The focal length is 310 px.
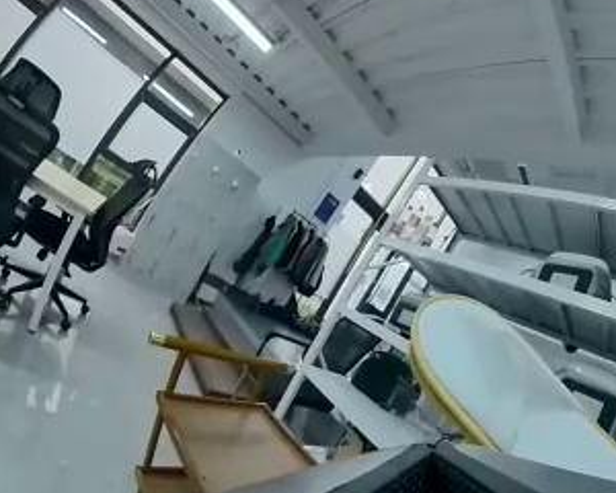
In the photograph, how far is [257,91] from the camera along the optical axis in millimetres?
4263

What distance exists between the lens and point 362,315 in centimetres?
143.3

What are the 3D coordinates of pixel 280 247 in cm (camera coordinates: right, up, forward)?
(-37.7, -1.2, 440.8)

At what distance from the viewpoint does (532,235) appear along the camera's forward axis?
4.488 ft

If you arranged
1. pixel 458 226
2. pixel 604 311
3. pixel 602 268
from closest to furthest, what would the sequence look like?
pixel 604 311, pixel 602 268, pixel 458 226

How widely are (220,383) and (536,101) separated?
9.769 feet

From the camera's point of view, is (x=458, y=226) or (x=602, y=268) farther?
(x=458, y=226)

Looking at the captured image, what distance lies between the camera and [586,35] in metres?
1.100

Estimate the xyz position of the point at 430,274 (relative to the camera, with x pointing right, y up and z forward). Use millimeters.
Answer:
(713, -156, 1745)

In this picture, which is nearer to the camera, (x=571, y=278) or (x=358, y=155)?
(x=571, y=278)

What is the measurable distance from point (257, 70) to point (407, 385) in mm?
4087

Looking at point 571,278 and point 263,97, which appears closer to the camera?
point 571,278

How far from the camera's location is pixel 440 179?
1.550 metres

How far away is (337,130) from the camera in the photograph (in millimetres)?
4096

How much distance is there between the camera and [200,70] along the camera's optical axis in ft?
13.255

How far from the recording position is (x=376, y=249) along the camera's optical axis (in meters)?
1.619

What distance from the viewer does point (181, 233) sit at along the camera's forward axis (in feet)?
12.656

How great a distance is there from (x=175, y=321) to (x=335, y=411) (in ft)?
6.440

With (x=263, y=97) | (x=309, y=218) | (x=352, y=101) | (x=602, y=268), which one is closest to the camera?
(x=602, y=268)

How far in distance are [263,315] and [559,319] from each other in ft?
12.537

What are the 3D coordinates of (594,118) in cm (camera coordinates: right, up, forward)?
(175.4, 95.5, 141.9)

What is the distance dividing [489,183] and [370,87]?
206.3cm

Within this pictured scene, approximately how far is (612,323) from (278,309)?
4.342 meters
